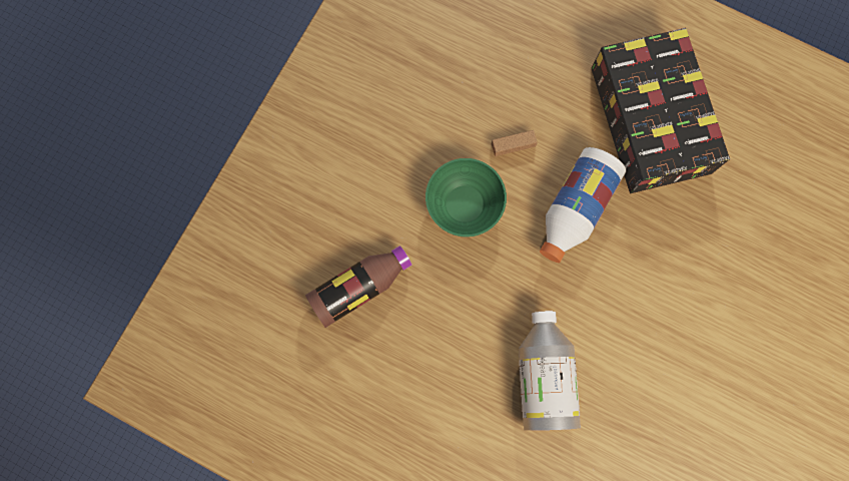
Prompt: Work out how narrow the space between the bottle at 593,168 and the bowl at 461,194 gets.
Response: 0.054 m

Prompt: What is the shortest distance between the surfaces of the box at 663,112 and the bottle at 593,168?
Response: 0.008 m

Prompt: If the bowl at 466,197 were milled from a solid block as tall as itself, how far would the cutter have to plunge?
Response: 0.035 m

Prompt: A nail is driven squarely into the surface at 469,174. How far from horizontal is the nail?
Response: 43 deg

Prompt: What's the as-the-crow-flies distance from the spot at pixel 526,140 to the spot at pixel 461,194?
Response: 0.114 m

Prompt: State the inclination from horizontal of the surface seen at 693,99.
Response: 0 deg

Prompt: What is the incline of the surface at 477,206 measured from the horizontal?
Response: 1 deg

